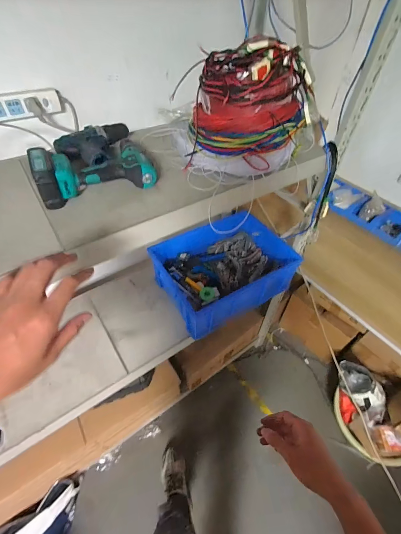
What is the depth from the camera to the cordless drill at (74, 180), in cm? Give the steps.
Edge pixels: (35, 184), (150, 158)
Actual span across the view ≈ 24.1 cm
Span in the image = √((150 − 35)² + (184 − 158)²) = 118 px
Focal length ≈ 260 px
Depth = focal length × actual span ÷ span in the image = 260 × 24.1 ÷ 118 = 53.1 cm
